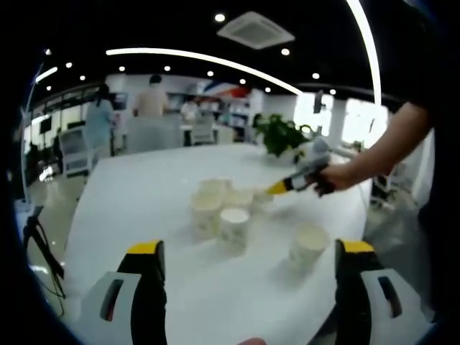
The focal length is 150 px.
### Which arrow key, left or right, moves a cursor on this image from the green plant at [282, 136] toward the long curved white light strip at [200, 57]?
Left

### If the robot visits the green plant at [282, 136] first and then the long curved white light strip at [200, 57], which way does it travel between them, right or left?
Left

### Suppose the green plant at [282, 136] and the long curved white light strip at [200, 57] traded spots. Would the green plant at [282, 136] then be nearer the camera than the long curved white light strip at [200, 57]?
No

